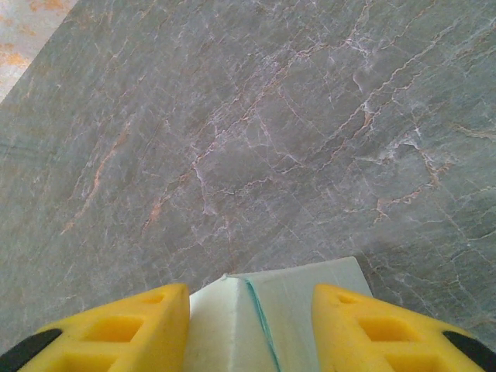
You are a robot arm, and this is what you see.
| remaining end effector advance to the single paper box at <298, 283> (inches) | 1 |
